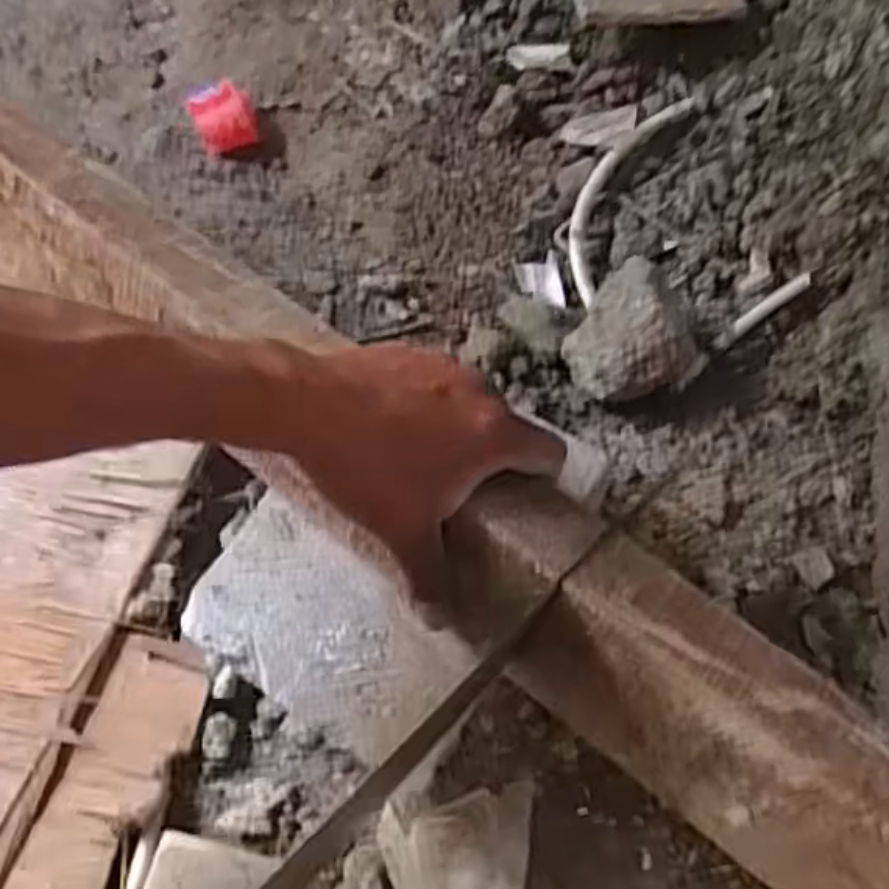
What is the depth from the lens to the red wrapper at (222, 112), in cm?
68.7
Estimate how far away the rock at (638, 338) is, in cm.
55.9
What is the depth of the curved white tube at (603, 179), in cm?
65.3
